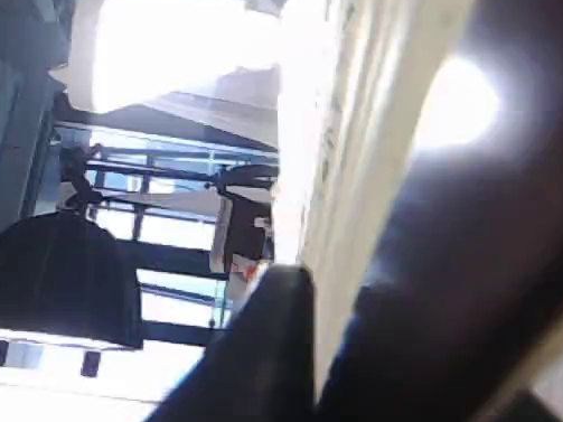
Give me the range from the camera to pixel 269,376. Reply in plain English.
About 0.09 m.
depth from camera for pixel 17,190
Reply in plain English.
It's 5.77 m away.
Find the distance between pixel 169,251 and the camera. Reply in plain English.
The camera is 4.96 m from pixel 169,251.
